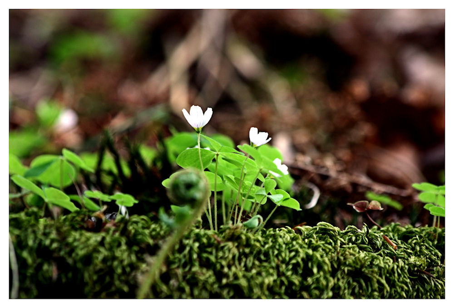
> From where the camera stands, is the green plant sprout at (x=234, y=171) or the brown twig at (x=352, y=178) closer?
That's the green plant sprout.
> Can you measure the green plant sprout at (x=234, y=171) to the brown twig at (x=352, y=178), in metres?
About 0.114 metres apart.
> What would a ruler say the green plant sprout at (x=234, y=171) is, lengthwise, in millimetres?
I'd put the green plant sprout at (x=234, y=171) at 63 millimetres.
